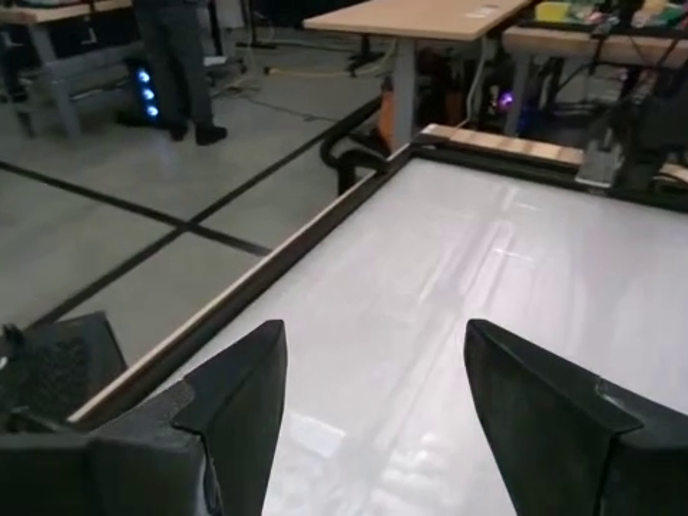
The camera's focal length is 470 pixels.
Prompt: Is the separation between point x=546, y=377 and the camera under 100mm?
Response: yes

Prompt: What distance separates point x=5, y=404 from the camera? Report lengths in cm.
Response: The depth is 73.3cm.

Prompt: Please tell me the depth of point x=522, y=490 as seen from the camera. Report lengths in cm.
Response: It's 8.1cm away.

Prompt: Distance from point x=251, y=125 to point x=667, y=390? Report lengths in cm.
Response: 336.2cm or so.

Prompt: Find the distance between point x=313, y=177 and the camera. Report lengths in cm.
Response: 272.4cm or so.

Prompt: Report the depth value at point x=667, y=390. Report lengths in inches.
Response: It's 17.2in away.

